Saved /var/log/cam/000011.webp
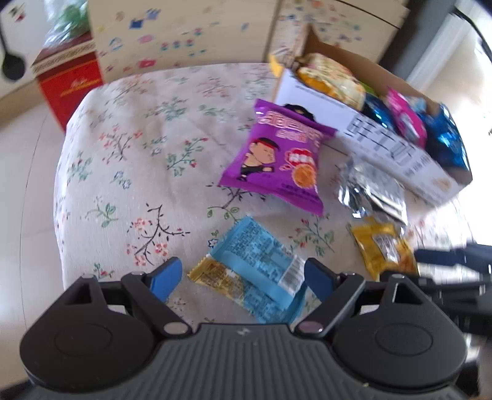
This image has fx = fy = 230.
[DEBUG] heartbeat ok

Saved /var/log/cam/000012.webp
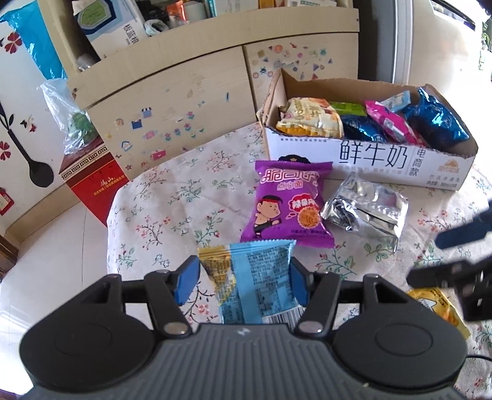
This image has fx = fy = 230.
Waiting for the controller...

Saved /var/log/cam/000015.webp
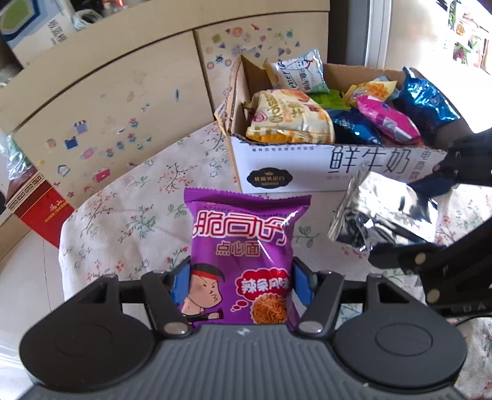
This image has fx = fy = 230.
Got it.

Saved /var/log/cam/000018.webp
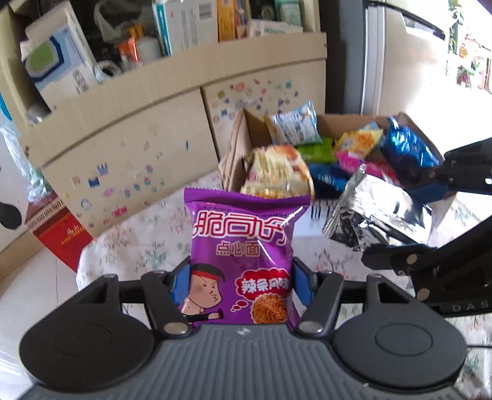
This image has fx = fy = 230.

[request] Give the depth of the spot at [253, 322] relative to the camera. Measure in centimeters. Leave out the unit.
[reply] 11.6
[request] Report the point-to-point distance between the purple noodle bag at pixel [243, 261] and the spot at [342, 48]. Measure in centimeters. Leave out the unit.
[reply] 51.7
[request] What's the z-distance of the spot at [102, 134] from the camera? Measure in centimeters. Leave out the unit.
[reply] 25.9
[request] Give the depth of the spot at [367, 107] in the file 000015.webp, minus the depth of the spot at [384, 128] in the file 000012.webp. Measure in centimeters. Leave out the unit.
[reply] -4.0
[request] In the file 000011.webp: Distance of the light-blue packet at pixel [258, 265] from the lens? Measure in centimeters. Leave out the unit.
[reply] 16.2
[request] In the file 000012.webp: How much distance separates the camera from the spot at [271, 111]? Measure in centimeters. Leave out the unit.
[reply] 26.6
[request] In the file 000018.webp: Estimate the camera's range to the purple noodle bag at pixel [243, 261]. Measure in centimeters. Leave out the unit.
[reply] 12.8
